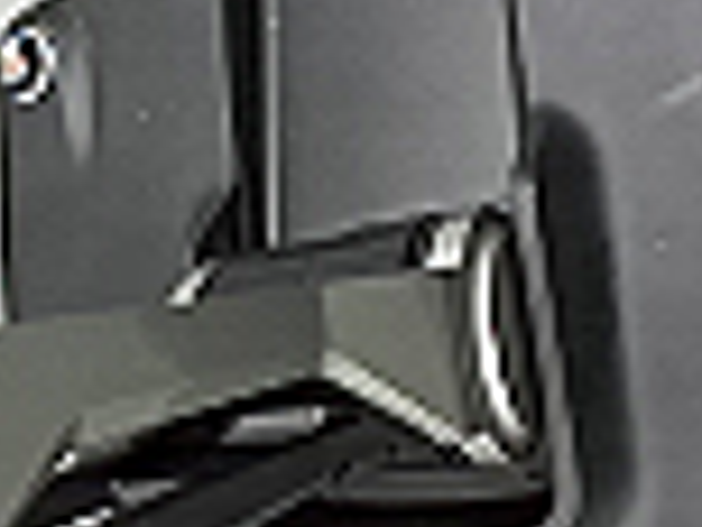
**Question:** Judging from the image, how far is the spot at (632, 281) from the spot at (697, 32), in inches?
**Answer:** 4.8

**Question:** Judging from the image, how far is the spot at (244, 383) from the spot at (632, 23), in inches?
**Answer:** 10.8

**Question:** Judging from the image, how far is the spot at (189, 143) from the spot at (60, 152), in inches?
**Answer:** 4.8

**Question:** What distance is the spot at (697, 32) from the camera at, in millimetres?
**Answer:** 394

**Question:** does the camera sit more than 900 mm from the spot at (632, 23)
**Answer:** No.

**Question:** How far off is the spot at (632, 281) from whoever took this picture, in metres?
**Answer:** 0.394

